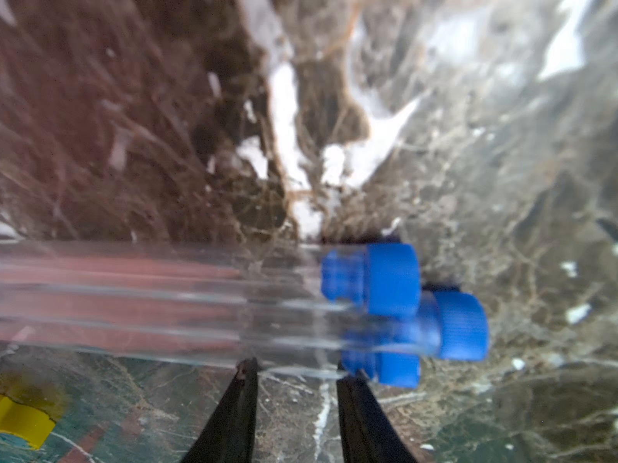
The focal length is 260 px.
The yellow toy clock near <5, 417> appears at a camera distance of 17 cm.
Looking at the surface at <0, 443> and the surface at <44, 205>, the one further back is the surface at <0, 443>.
The z-distance from the camera to the surface at <330, 233> is 7 cm.
In camera coordinates, the surface at <45, 361> has a depth of 13 cm.
